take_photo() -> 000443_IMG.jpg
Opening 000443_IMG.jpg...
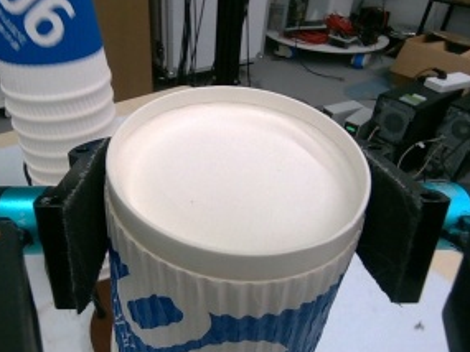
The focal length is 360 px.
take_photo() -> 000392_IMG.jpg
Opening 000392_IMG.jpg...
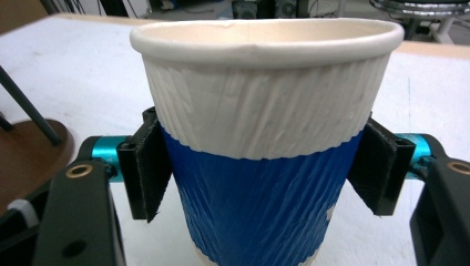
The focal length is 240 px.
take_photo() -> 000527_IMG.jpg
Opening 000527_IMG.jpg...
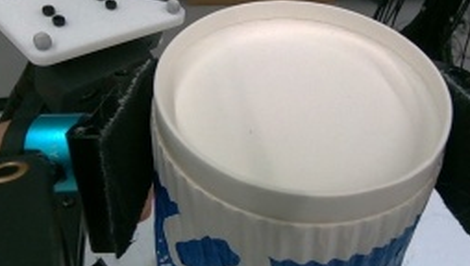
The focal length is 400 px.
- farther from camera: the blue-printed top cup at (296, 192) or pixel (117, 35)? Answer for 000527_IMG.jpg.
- Pixel (117, 35)
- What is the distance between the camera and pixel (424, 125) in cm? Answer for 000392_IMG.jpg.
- Approximately 18.2 cm
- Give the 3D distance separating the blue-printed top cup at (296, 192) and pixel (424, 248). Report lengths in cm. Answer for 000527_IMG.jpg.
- Approximately 37.9 cm
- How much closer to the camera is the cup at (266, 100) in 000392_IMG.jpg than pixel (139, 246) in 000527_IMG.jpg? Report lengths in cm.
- 33.7 cm
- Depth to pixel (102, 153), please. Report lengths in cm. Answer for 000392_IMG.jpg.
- Approximately 7.8 cm
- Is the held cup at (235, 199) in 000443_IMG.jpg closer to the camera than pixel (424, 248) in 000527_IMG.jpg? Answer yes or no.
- Yes
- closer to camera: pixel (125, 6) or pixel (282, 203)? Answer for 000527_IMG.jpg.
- Pixel (282, 203)
